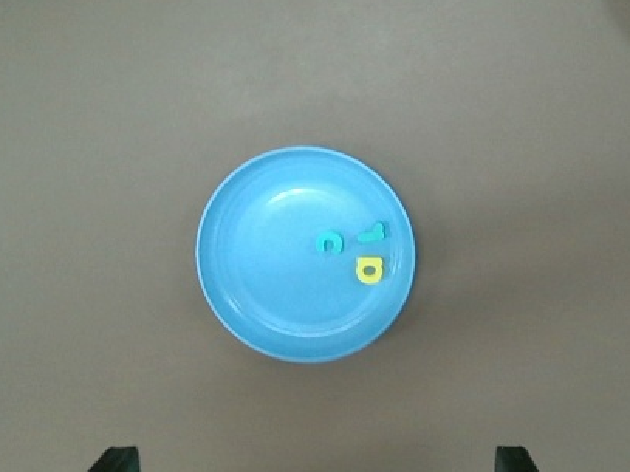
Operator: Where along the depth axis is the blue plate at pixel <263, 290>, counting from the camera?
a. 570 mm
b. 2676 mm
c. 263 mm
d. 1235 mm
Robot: a
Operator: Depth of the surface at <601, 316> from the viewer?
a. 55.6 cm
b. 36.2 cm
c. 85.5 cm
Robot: a
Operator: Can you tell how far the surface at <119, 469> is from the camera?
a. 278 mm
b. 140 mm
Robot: b
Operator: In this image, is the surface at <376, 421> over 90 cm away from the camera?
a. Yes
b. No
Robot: b
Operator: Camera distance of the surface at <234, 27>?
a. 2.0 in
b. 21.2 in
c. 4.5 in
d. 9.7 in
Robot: b
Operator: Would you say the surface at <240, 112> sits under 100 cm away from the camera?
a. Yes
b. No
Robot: a
